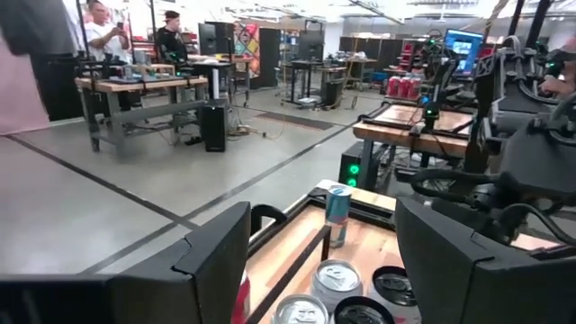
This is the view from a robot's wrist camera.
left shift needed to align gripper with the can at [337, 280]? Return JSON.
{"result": false}
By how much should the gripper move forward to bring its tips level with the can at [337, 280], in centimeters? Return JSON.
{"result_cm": 18.6}
